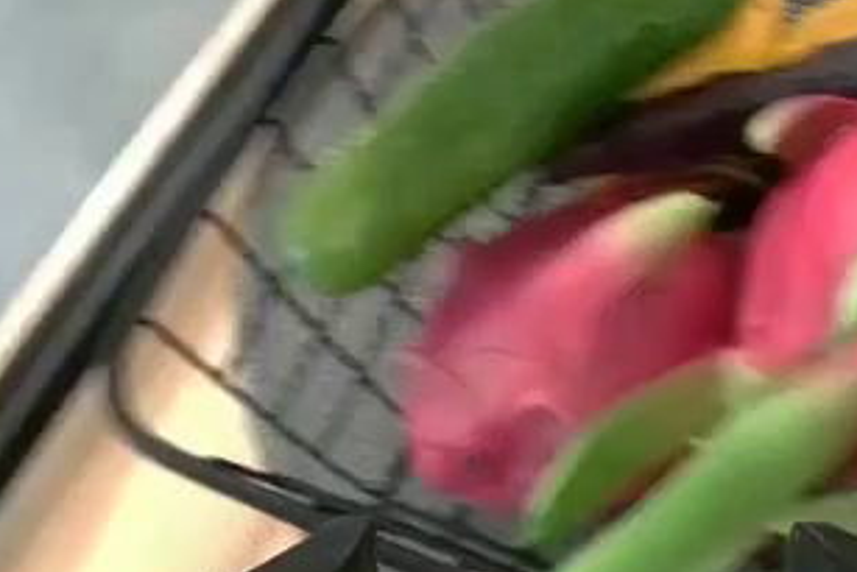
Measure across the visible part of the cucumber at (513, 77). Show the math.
Real size ≈ 3.6 cm
Endpoints: (478, 30), (564, 144)
Apparent size = √((564 - 478)² + (144 - 30)²) = 143 px
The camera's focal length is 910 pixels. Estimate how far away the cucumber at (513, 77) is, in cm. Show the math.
Distance = focal length · real size / apparent size = 910 · 3.6 / 143 = 22.9 cm
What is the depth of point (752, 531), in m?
0.164
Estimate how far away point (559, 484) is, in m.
0.161
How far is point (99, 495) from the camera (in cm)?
31.6
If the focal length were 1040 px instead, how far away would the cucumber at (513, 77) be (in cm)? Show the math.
Distance = focal length · real size / apparent size = 1040 · 3.6 / 143 = 26.2 cm
